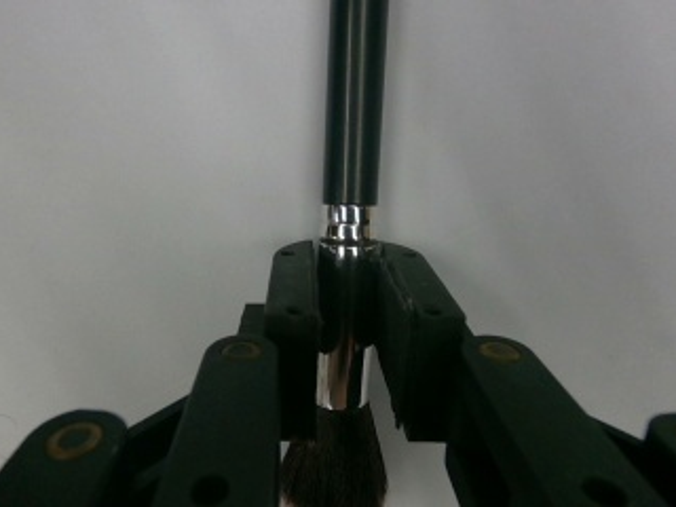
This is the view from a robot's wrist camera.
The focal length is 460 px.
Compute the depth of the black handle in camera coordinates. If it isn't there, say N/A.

Roughly 8.1 cm

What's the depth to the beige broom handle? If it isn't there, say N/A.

N/A

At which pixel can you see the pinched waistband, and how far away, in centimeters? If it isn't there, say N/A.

N/A

